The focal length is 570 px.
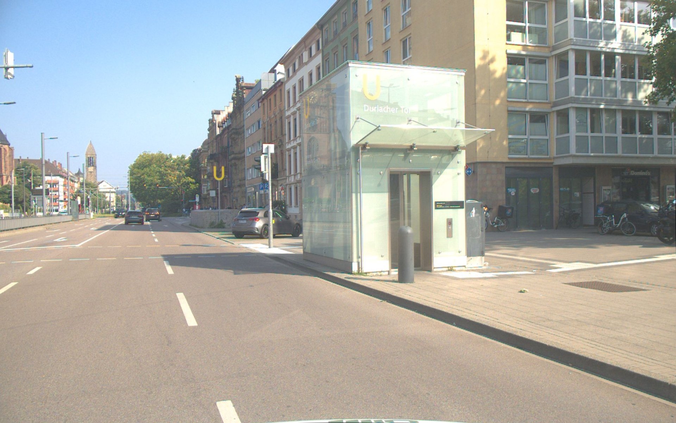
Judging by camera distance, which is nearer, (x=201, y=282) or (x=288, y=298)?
(x=288, y=298)

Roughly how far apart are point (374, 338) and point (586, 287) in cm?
551

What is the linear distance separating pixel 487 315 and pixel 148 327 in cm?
459

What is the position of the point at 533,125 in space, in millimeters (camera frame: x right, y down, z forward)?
(9793, -4040, 29249)

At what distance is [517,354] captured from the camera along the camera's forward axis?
6.16 metres

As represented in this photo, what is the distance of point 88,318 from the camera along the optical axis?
838cm

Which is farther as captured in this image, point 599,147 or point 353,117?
point 599,147

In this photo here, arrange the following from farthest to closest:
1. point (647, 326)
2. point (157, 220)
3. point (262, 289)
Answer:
point (157, 220) → point (262, 289) → point (647, 326)

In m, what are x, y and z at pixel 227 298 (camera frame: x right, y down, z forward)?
(-2.02, 1.50, 9.94)

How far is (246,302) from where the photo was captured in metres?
9.53

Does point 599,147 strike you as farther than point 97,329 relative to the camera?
Yes

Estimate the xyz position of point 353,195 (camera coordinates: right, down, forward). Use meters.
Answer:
(0.20, -0.23, 11.52)

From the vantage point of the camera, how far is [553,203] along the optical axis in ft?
96.3

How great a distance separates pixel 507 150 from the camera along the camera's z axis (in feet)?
92.6

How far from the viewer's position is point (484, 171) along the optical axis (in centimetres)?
2790

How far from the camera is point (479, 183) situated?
91.3 ft

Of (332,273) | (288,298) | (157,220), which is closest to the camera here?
(288,298)

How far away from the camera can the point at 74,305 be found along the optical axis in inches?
389

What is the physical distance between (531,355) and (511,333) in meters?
0.59

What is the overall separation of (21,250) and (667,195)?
32558mm

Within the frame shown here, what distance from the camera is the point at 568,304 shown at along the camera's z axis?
8608 mm

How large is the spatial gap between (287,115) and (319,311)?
2213 inches

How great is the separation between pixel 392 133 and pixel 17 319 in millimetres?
6948
